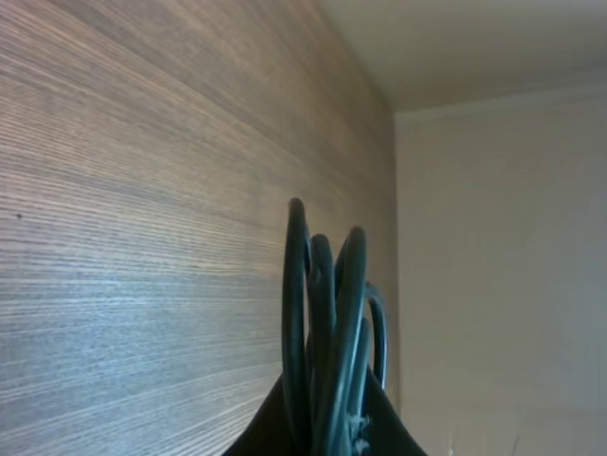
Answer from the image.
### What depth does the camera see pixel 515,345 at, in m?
0.788 meters

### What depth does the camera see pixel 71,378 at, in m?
0.242 meters

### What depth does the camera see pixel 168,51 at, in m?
0.325 meters

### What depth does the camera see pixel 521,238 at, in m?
0.800 meters

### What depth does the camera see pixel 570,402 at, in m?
0.735 meters

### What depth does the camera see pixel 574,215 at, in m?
0.762 meters

